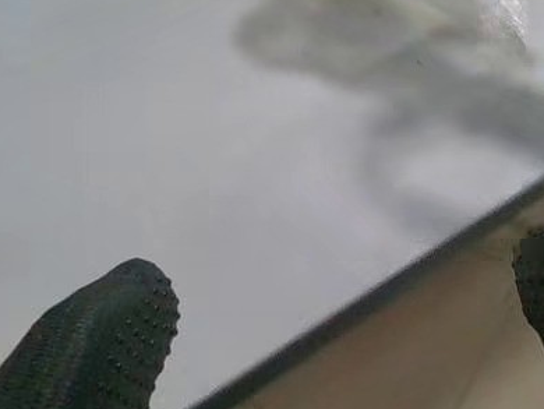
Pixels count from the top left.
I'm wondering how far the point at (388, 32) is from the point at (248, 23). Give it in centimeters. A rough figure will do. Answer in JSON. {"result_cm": 8}
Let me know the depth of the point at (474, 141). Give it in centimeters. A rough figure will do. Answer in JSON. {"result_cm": 25}
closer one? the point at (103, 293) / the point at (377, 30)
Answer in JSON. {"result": "point at (103, 293)"}
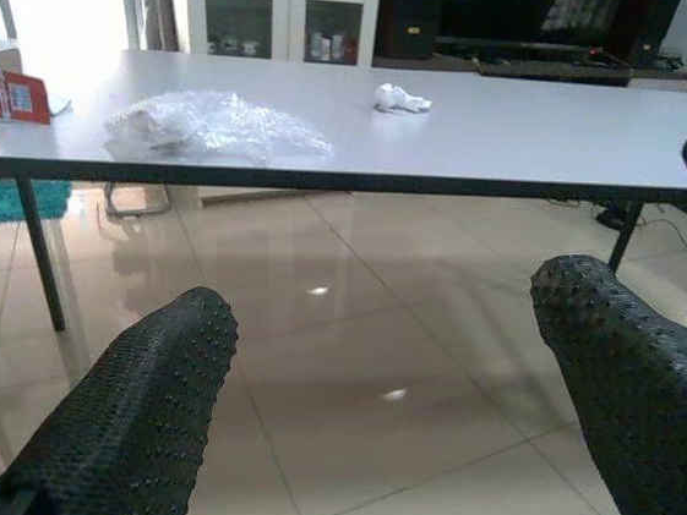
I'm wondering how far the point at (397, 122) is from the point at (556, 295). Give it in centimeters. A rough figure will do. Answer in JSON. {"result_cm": 60}
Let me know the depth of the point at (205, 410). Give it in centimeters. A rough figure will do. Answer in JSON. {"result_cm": 8}
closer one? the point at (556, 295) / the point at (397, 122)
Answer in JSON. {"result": "point at (556, 295)"}
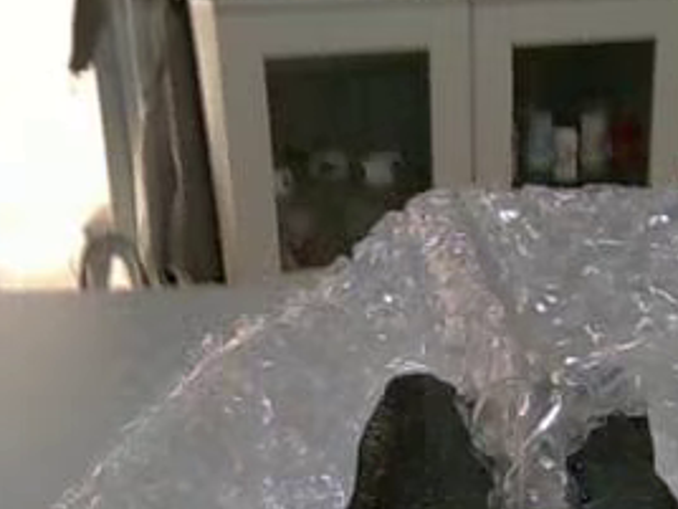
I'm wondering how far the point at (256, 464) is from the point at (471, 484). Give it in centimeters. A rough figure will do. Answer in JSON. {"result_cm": 6}
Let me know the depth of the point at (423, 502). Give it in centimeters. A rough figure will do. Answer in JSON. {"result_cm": 7}
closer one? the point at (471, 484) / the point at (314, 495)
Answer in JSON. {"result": "point at (471, 484)"}
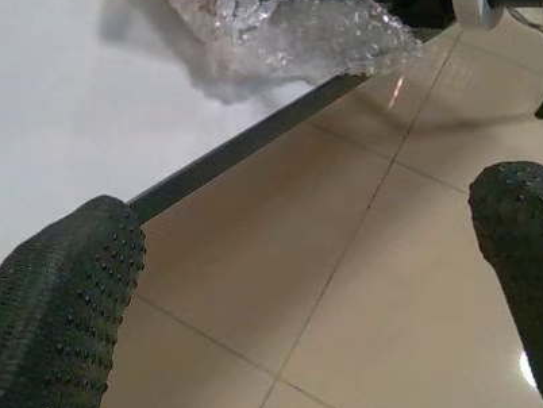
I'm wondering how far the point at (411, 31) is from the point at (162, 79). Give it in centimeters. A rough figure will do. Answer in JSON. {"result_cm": 11}
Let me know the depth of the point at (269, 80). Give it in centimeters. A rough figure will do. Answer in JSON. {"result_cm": 22}
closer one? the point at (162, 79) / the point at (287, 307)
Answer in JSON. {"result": "point at (162, 79)"}
